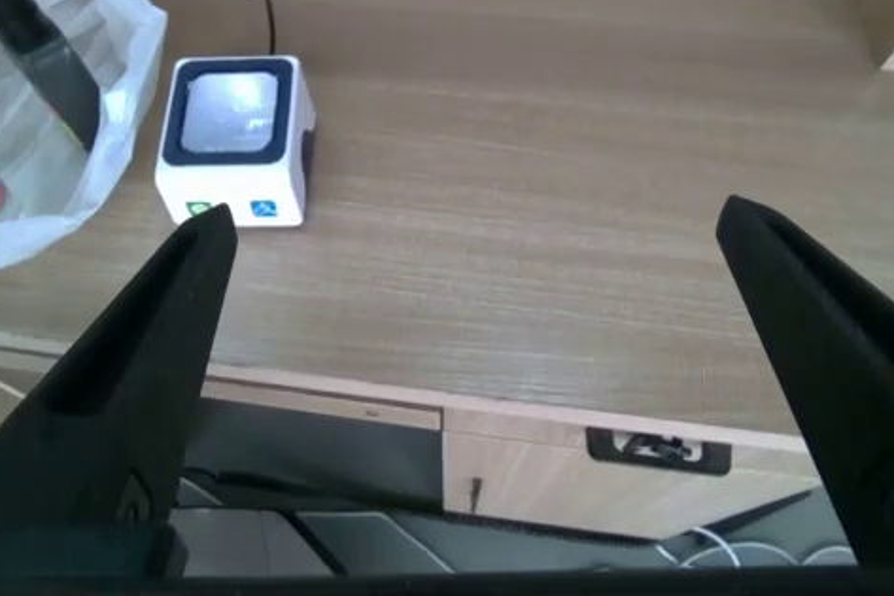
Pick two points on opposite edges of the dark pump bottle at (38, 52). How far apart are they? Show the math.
Real span: about 3.8 cm
Endpoints: (18, 68), (62, 35)
Apparent span = sqrt((62 - 18)^2 + (68 - 35)^2) = 55 px
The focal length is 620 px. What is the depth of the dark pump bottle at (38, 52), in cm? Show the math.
Distance = focal length * real span / apparent span = 620 * 3.8 / 55 = 42.8 cm
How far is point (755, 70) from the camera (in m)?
0.55
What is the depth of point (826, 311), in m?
0.09
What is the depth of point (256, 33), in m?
0.57
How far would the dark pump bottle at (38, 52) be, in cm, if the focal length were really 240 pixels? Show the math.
Distance = focal length * real span / apparent span = 240 * 3.8 / 55 = 16.6 cm
